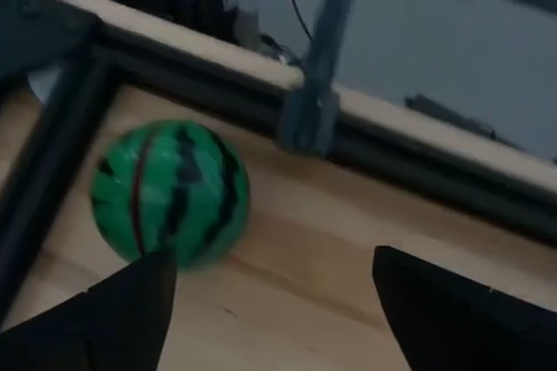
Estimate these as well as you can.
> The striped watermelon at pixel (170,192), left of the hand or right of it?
Left.
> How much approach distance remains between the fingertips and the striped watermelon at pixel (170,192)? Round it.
Still 2 centimetres.
